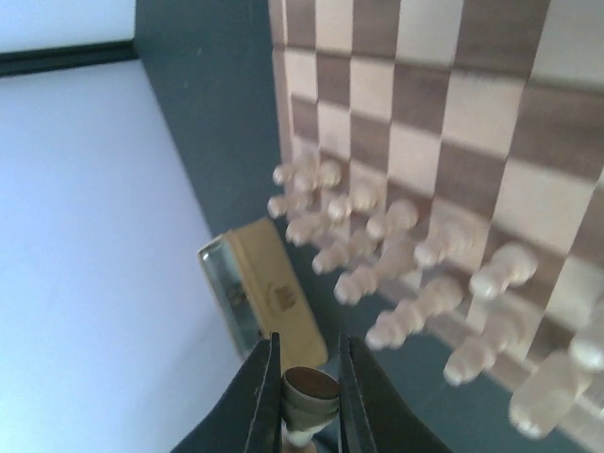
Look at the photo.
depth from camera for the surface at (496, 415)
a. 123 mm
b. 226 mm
b
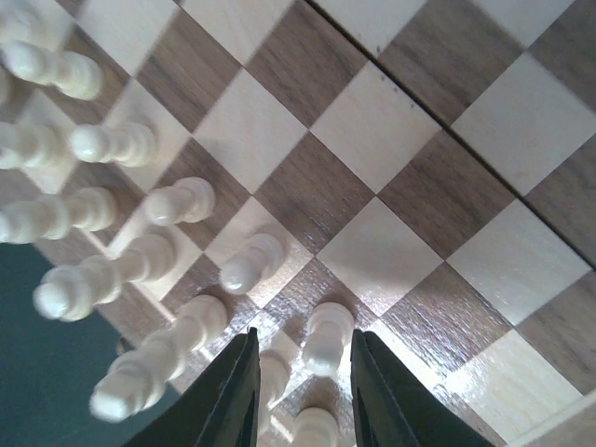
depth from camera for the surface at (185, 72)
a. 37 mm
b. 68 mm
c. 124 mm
c
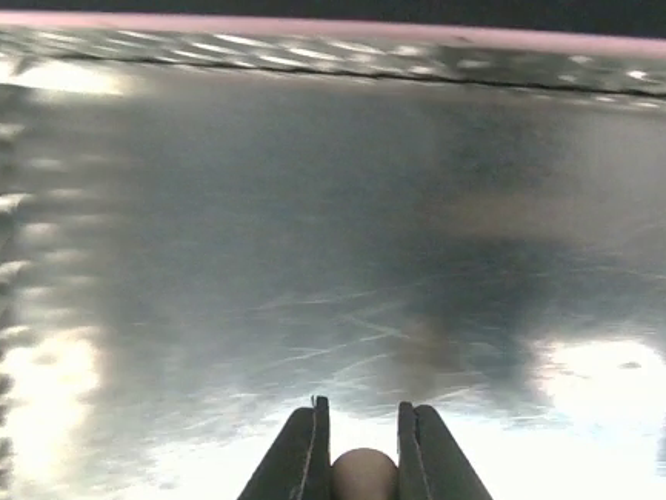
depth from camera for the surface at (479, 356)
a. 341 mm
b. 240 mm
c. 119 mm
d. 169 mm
c
